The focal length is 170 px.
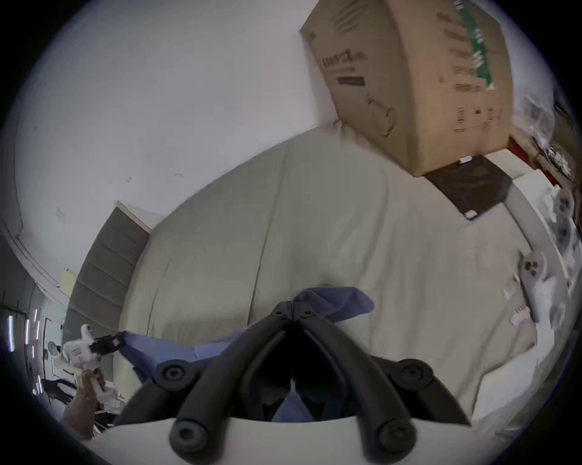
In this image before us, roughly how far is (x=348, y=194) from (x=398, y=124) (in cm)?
22.2

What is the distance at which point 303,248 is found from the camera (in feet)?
1.189

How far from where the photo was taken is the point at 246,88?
577 millimetres

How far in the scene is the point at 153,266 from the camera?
0.705m

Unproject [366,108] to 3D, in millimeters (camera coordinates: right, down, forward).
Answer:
(235, -388, 413)

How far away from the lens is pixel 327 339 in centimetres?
6.8

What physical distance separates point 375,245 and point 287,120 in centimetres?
73.5

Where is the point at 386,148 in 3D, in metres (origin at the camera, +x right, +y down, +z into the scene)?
(0.286, -0.251, 0.421)

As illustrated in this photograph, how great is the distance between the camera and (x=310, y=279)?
313mm

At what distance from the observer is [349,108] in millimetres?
533

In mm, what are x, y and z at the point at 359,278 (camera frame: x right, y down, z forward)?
(116, 78, 273)

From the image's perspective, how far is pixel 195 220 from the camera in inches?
29.00

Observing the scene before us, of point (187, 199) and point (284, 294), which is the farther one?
point (187, 199)

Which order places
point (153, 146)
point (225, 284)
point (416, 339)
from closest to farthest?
point (416, 339) → point (225, 284) → point (153, 146)

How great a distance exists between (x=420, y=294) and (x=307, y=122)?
33.21 inches

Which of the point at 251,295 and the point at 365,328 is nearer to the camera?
the point at 365,328

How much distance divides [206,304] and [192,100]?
0.859 meters

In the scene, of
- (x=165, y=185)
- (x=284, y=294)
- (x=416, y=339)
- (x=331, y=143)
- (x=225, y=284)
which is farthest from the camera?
(x=165, y=185)

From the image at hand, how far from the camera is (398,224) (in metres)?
0.294

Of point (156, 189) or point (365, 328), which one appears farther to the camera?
point (156, 189)

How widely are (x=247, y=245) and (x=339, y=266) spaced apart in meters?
0.253

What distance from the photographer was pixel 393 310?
217mm

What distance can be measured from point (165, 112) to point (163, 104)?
0.043 m
